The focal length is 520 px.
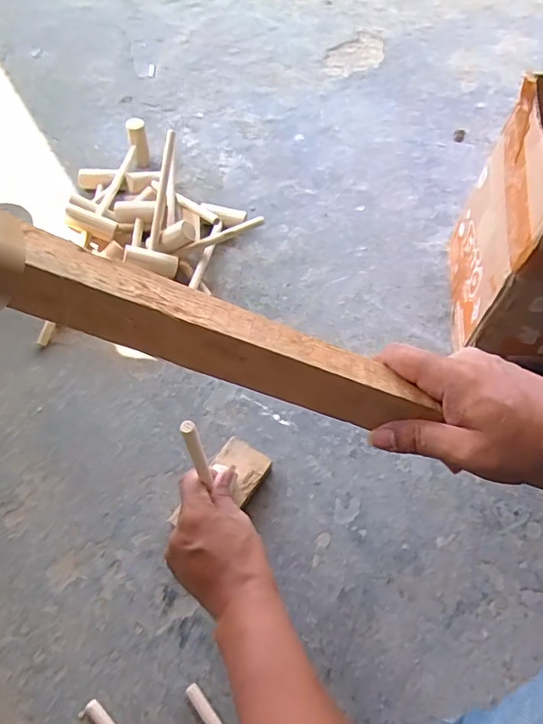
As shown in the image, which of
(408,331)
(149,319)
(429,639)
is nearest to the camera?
(149,319)

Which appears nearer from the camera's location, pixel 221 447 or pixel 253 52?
pixel 221 447

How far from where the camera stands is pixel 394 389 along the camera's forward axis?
0.34 meters

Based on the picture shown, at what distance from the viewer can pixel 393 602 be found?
0.55 m

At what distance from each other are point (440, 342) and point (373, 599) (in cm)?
34.2

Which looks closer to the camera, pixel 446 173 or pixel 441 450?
pixel 441 450

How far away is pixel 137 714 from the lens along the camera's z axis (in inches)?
19.66

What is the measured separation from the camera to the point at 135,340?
1.053ft

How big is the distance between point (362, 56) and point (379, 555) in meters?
0.94

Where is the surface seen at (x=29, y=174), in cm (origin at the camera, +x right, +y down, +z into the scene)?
(-39.1, -30.3, 84.0)

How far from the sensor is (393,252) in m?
0.79

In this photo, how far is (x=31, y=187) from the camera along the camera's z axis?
0.83m

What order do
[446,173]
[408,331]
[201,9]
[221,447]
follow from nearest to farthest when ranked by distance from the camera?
[221,447], [408,331], [446,173], [201,9]

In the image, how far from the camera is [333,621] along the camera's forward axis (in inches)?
21.09

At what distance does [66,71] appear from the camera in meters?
0.98

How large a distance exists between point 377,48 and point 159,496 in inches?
38.08

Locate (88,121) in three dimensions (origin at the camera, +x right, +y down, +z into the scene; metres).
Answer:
(-0.322, -0.422, 0.914)

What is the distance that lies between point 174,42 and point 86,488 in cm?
89.3

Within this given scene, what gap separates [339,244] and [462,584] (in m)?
0.49

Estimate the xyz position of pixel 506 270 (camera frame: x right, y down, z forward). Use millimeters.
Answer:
(248, -97, 549)

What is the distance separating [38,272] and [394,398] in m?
0.23

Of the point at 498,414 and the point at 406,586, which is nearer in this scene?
the point at 498,414

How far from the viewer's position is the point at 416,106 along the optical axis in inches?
37.53
